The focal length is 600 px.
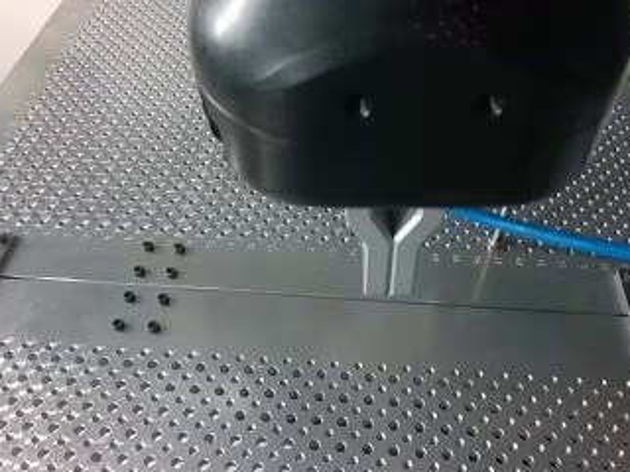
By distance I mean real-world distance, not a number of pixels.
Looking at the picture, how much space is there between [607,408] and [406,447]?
6.52 inches

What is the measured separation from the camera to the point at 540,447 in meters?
0.446

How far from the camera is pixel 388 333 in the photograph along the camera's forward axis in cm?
51.5

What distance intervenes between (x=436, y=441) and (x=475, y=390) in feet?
0.181

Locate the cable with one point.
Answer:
(591, 244)

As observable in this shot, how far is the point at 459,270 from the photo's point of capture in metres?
0.560

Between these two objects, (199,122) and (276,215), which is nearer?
(276,215)

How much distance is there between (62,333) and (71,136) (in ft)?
0.889

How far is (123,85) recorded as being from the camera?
2.514 ft

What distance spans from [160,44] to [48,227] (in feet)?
1.118

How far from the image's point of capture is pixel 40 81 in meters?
0.773

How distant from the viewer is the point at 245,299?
54.2 centimetres

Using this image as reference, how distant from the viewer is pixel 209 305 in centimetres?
53.9

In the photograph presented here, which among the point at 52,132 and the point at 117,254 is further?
the point at 52,132

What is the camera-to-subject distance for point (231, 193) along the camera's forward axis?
2.085 feet

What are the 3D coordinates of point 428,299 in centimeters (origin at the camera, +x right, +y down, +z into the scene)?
(10.3, 5.8, 53.7)

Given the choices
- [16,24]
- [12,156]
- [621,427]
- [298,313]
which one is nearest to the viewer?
[621,427]

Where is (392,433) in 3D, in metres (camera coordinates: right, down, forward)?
(0.060, 0.152, 0.454)
